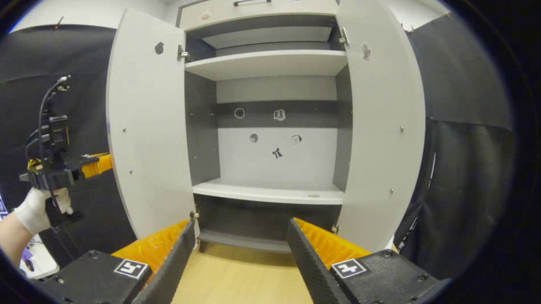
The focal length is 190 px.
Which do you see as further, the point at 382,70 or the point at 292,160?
the point at 292,160

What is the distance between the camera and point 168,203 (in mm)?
455

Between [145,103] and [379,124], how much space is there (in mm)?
497

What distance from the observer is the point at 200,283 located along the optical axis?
18.61 inches

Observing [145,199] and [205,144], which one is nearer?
[145,199]

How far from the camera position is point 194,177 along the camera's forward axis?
0.610 meters

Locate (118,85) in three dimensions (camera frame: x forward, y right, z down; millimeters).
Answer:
(257, -304, -162)

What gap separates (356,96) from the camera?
0.385m

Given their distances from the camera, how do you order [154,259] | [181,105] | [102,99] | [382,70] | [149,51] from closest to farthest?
[154,259] → [382,70] → [149,51] → [181,105] → [102,99]

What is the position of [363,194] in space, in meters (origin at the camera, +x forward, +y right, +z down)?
(0.346, 0.201, 0.098)

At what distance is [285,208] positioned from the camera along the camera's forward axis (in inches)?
34.86

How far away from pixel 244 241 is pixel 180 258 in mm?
654

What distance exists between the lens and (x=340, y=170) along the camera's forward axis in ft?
2.126

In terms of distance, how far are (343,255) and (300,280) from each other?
64.3cm

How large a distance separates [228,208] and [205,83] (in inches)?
26.98

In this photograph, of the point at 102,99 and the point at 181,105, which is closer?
the point at 181,105

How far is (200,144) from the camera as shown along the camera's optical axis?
0.650 meters

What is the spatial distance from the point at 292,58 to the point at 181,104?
0.363 m

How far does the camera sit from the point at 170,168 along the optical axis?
0.466m

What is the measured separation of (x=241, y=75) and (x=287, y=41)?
0.894ft

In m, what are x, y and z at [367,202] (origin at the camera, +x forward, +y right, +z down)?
(0.313, 0.196, 0.109)

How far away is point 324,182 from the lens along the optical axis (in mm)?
772

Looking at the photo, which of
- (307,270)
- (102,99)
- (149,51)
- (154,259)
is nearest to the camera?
(154,259)
